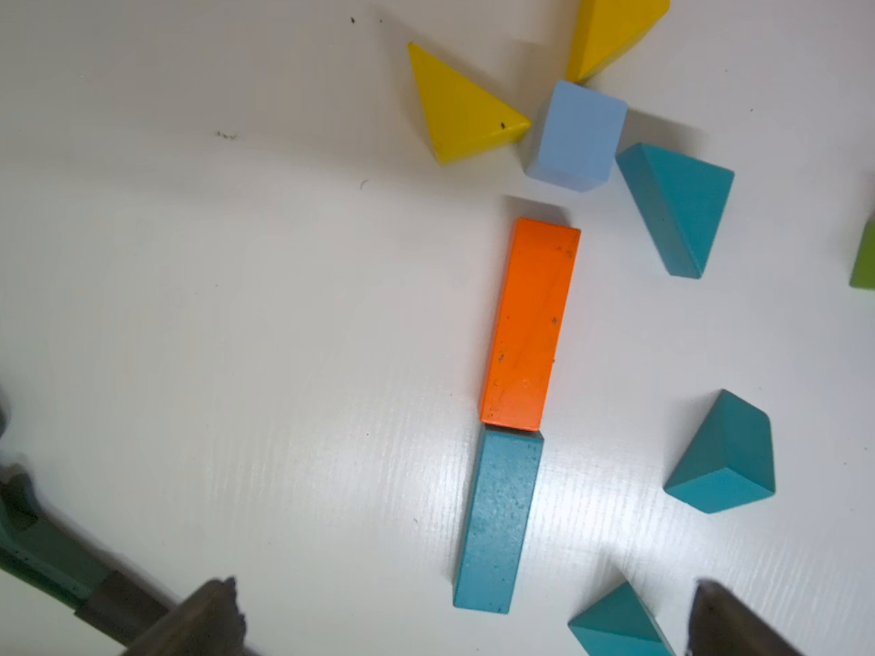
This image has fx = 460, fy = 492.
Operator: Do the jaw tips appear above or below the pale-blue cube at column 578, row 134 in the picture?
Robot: below
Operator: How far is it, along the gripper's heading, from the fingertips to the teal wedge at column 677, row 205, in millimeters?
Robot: ~128 millimeters
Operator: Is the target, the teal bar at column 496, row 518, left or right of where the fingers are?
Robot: right
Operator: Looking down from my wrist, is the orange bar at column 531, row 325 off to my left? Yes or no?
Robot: no
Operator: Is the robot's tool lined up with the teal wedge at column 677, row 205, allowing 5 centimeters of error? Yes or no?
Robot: no
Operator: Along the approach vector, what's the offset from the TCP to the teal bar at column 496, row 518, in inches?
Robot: ~4.0 inches
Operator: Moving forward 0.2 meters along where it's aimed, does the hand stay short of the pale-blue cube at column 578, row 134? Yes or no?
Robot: no
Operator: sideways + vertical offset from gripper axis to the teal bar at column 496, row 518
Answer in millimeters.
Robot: right: 16 millimeters / down: 84 millimeters
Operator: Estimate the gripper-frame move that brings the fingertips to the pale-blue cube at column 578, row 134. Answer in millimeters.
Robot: right: 45 millimeters / up: 76 millimeters / forward: 132 millimeters
